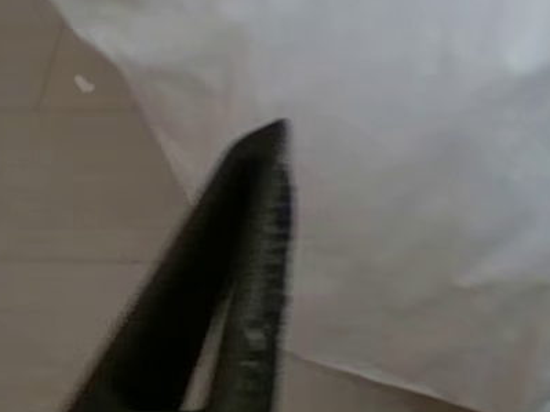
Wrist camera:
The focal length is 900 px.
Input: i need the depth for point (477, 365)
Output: 21.9 inches.
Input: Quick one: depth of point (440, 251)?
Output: Estimated at 19.3 inches.
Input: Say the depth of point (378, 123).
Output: I'd say 17.6 inches.
